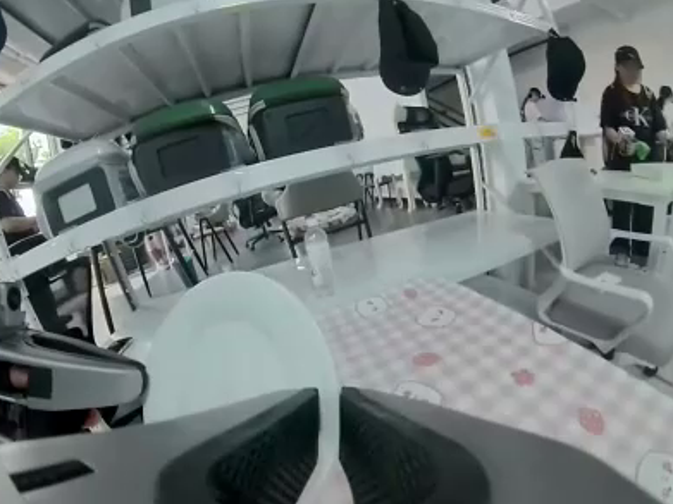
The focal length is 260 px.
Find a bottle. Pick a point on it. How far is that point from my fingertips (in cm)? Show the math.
Where the fingertips would meet: pixel (318, 386), depth ≈ 10.7 cm
Bottle: pixel (319, 253), depth ≈ 68.2 cm
Ahead = object depth - fingertip depth = 68.2 - 10.7 = 57.5 cm
Right of the fingertips ≈ -3.4 cm
Down from the fingertips ≈ -8.3 cm
Distance = √(ahead² + right² + down²) = √(57.5² + (-3.4)² + (-8.3)²) = 58.2 cm
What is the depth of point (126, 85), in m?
0.587
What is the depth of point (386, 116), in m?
3.289
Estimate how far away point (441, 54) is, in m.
0.969
